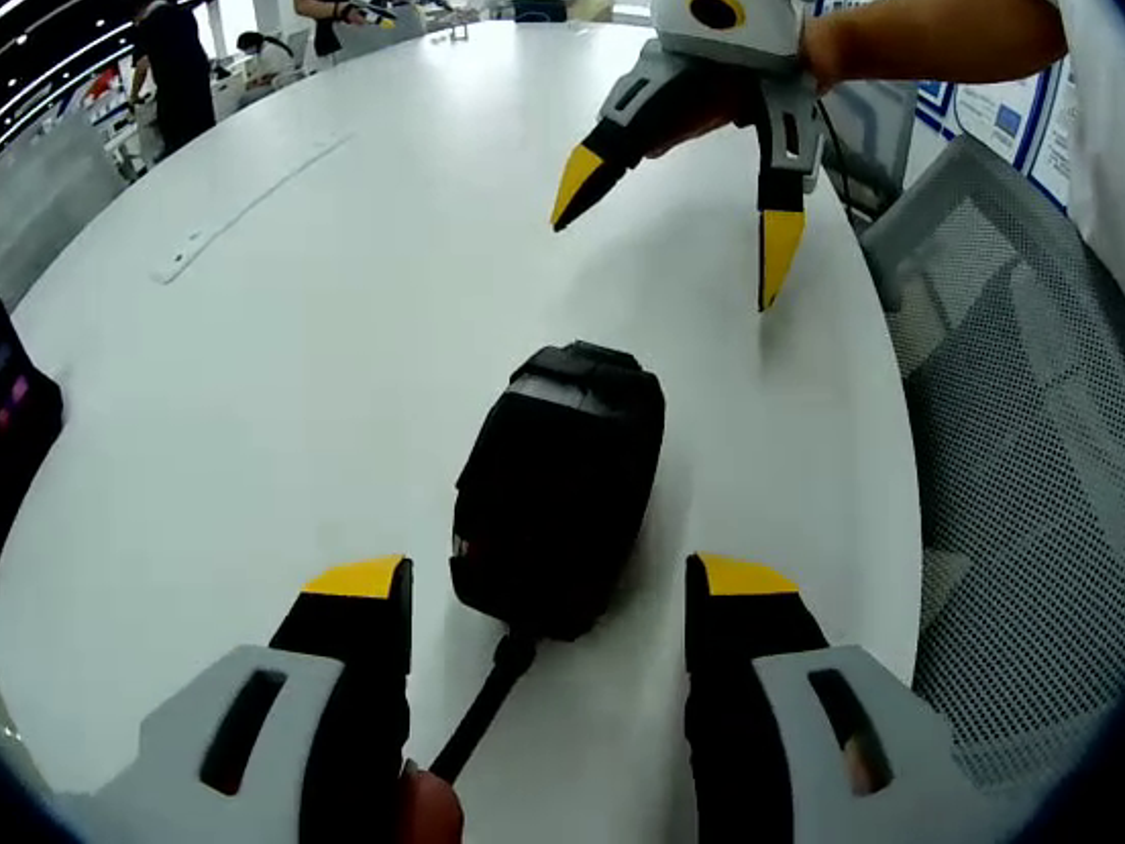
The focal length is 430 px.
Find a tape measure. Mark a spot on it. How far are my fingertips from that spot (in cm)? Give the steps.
Where the fingertips would meet: pixel (575, 563), depth ≈ 11.6 cm
Tape measure: pixel (559, 480), depth ≈ 9.3 cm
Forward = object depth − fingertip depth = 9.3 − 11.6 = -2.3 cm
Right of the fingertips ≈ -0.4 cm
Down from the fingertips ≈ -3.2 cm
Total distance = √(forward² + right² + down²) = √((-2.3)² + (-0.4)² + (-3.2)²) = 4.0 cm
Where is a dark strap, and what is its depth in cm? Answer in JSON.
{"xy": [486, 712], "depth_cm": 11.3}
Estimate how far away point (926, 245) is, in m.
0.259
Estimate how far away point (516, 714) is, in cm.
11.6
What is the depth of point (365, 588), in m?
0.079
